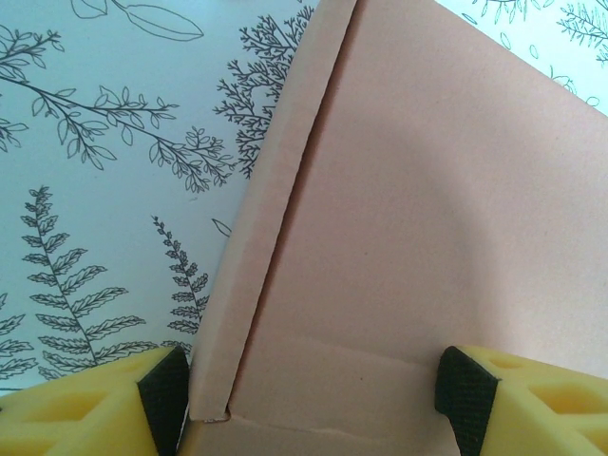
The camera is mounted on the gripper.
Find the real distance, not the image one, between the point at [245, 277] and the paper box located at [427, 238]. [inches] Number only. 1.9
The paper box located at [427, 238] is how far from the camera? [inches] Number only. 3.8
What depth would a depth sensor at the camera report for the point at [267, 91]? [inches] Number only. 4.5
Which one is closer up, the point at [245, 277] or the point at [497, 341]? point at [245, 277]
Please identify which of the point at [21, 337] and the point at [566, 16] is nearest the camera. point at [21, 337]
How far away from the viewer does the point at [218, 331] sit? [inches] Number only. 3.1
